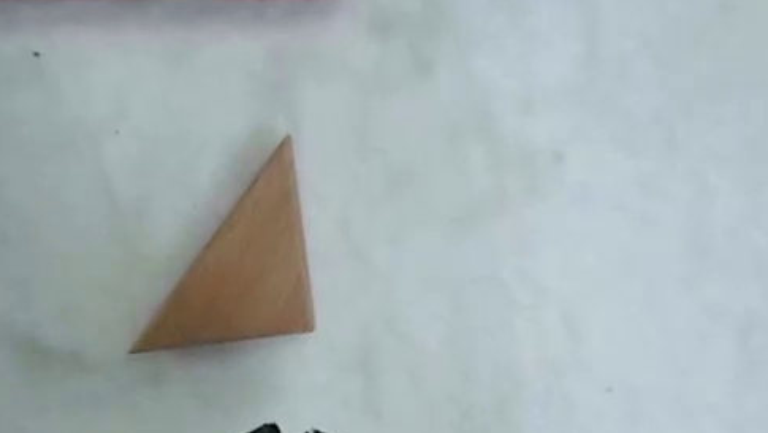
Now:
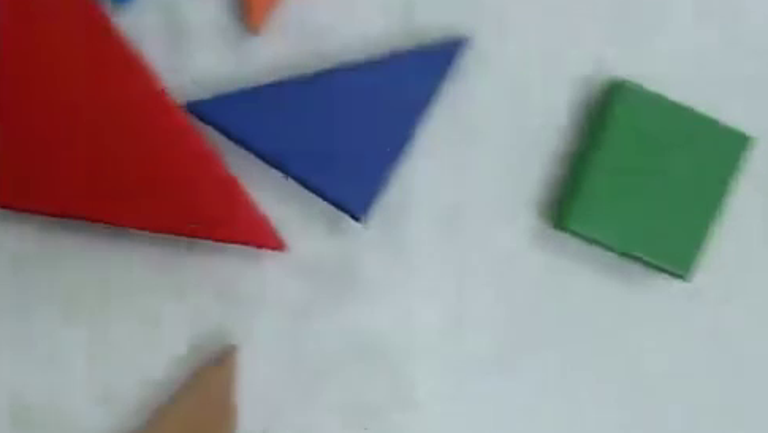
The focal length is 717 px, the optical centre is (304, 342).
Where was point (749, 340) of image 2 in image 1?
out of view
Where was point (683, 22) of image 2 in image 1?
out of view
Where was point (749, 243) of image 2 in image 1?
out of view
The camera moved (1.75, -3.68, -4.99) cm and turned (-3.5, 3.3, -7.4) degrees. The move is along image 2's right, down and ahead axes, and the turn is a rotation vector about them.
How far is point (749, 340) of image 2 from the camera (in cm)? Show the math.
Match in image 1: out of view, so can't triangulate
Estimated depth ≈ 19.9 cm
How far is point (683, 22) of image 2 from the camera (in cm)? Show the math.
Match in image 1: out of view, so can't triangulate
Estimated depth ≈ 17.7 cm
